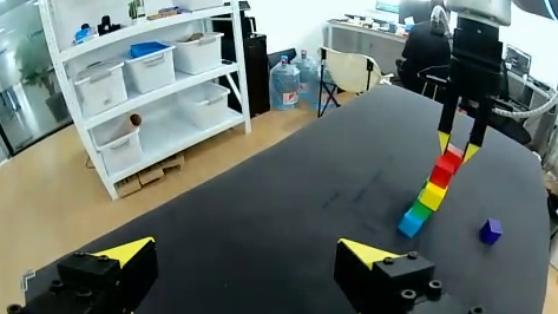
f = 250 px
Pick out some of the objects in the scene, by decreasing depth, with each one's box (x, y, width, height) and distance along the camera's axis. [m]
1. large water bottle: [269, 55, 31, 55]; 1.996 m
2. large water bottle: [293, 50, 27, 56]; 1.995 m
3. white metal shelf: [109, 109, 135, 75]; 1.626 m
4. white storage bin: [178, 83, 52, 46]; 1.606 m
5. beige chair: [317, 47, 75, 70]; 1.484 m
6. white storage bin: [173, 33, 50, 41]; 1.413 m
7. white storage bin: [93, 124, 50, 51]; 1.359 m
8. blue plastic tray: [130, 41, 39, 17]; 1.327 m
9. white storage bin: [125, 46, 51, 47]; 1.270 m
10. white metal shelf: [84, 63, 154, 67]; 1.265 m
11. white storage bin: [74, 61, 53, 56]; 1.125 m
12. white metal shelf: [57, 6, 175, 57]; 0.948 m
13. blue cube: [398, 209, 27, 29]; 0.297 m
14. green cube: [411, 199, 22, 23]; 0.290 m
15. yellow cube: [419, 182, 28, 29]; 0.266 m

